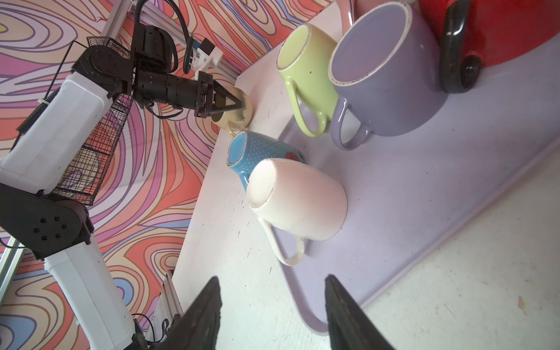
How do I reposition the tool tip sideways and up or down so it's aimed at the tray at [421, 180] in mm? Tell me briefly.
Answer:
145 mm to the right and 1 mm up.
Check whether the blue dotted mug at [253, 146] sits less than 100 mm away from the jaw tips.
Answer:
no
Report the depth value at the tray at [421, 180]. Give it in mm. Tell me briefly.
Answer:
Maybe 183 mm.
